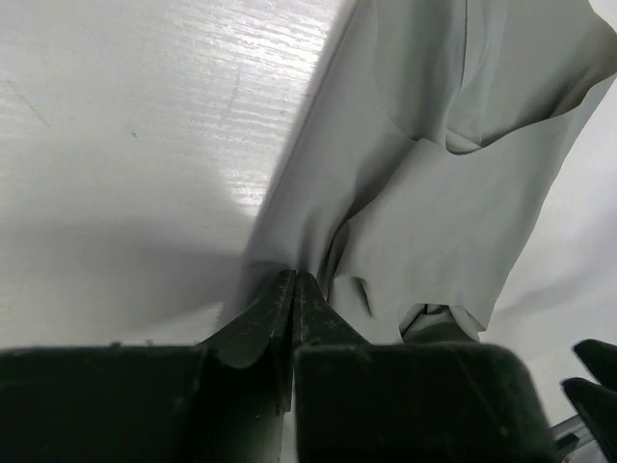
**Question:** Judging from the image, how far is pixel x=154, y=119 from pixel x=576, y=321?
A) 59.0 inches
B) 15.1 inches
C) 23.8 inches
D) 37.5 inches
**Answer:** B

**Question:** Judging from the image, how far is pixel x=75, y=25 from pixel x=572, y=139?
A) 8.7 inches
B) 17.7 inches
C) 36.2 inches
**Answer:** A

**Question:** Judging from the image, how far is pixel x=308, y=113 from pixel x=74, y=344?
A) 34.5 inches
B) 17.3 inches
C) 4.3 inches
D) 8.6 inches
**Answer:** C

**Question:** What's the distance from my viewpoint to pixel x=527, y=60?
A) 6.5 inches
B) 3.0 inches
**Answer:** A

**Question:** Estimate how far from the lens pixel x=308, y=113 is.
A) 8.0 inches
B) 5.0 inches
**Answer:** B

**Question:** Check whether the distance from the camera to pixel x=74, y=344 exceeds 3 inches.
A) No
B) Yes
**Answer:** B

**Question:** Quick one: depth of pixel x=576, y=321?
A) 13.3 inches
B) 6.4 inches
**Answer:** A

